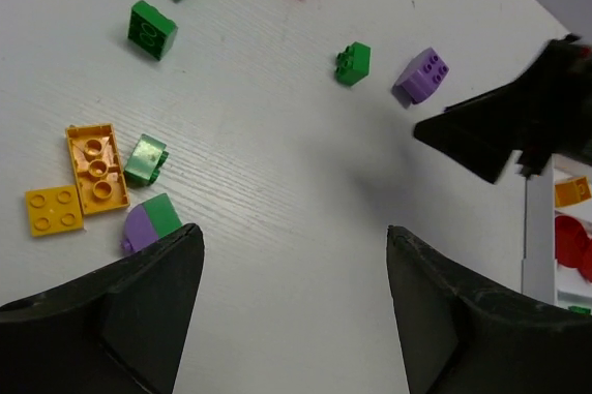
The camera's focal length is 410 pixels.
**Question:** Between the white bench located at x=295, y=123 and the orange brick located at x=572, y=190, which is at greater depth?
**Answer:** orange brick

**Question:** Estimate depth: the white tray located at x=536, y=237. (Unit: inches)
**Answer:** 20

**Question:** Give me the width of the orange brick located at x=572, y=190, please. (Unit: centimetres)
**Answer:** 3

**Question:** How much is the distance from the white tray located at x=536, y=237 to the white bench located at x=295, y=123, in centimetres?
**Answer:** 35

